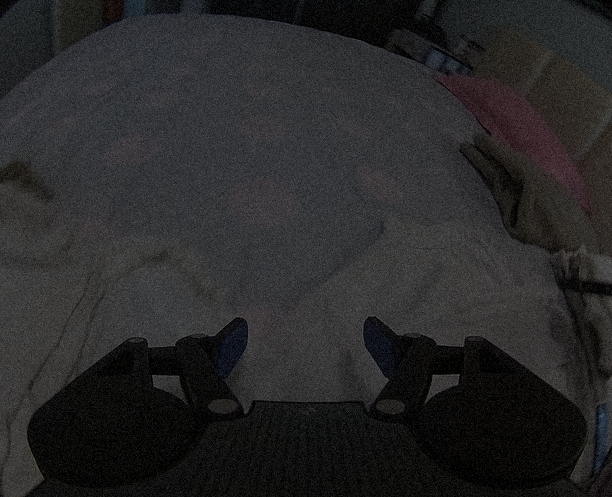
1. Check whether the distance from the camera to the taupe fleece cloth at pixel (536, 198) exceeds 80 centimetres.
No
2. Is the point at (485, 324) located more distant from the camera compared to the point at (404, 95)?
No
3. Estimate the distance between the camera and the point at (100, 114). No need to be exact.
31 centimetres
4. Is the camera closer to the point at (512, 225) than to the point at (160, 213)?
No
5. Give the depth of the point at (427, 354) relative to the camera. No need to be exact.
9 centimetres
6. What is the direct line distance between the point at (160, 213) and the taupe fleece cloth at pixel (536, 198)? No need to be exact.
60 centimetres
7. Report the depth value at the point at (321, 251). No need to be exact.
28 centimetres
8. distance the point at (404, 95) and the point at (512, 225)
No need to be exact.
50 centimetres
